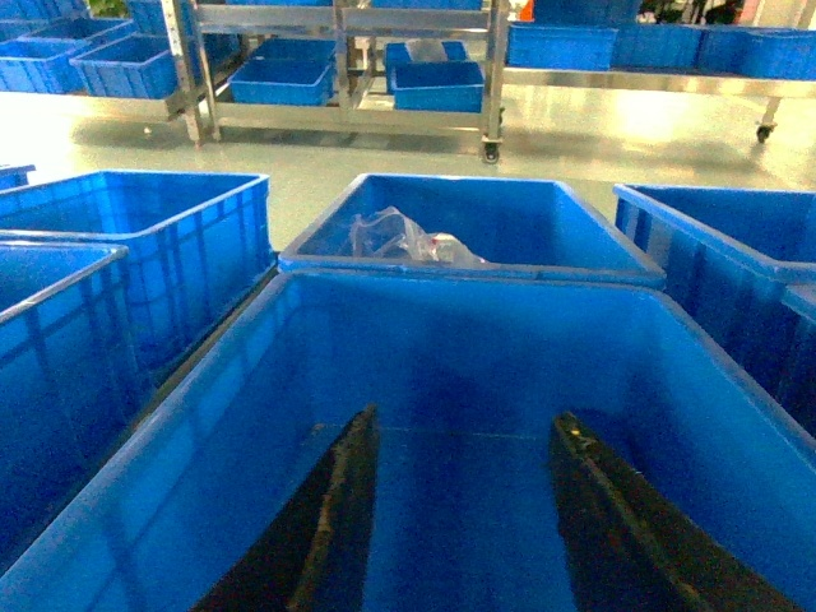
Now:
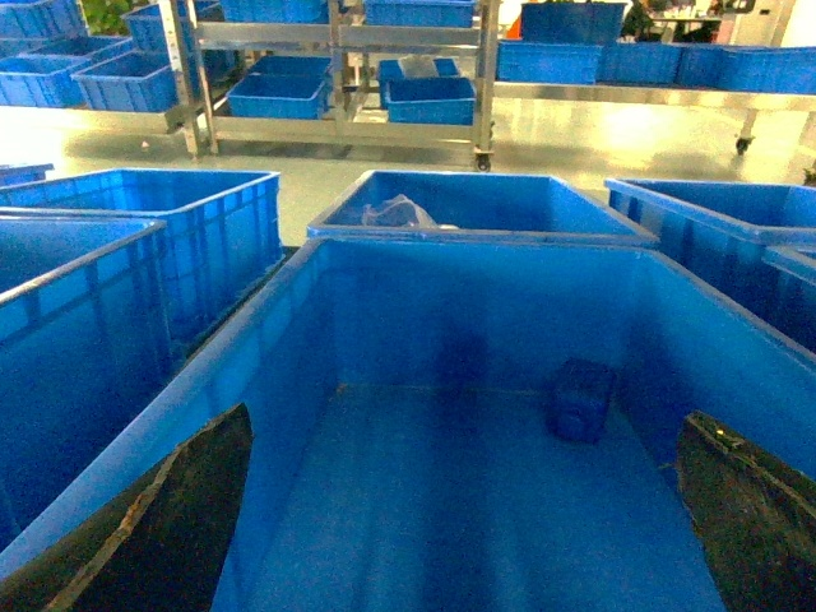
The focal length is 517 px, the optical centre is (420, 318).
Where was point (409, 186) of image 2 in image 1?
[405, 190]
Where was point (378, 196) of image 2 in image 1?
[371, 203]
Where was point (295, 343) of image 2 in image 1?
[251, 405]
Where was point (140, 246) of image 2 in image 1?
[96, 280]
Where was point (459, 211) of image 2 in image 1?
[458, 215]
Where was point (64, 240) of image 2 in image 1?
[20, 268]
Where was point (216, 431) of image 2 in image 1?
on the gripper
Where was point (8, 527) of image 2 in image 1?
out of view
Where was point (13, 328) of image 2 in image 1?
out of view
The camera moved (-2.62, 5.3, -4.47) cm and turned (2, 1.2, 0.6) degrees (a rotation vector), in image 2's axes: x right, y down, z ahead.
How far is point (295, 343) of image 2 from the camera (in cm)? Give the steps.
Match in image 1: (251, 405)
Lens distortion: small
Corrected for the turn = (251, 405) rotated by (-2, -1.2, -0.6) degrees = (239, 426)
Disparity in y = 426 − 343 = 83 px
Pixels from centre = 426 − 318 = 108 px
Depth = (focal length × move down − pixels from centre × move ahead) / disparity = (517 × 5.3 − 108 × (-4.47)) / 83 = (2740.1 − (-482.76)) / 83 = 3222.86 / 83 = 38.8 cm
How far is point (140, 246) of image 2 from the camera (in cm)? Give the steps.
Match in image 1: (96, 280)
Lens distortion: small
Corrected for the turn = (96, 280) rotated by (-2, -1.2, -0.6) degrees = (81, 301)
Disparity in x = 81 − 140 = -59 px
Pixels from centre = 81 − 420 = -339 px
Depth = (focal length × move right − pixels from centre × move ahead) / disparity = (517 × (-2.62) − (-339) × (-4.47)) / (-59) = (-1354.54 − 1515.33) / (-59) = -2869.87 / (-59) = 48.6 cm
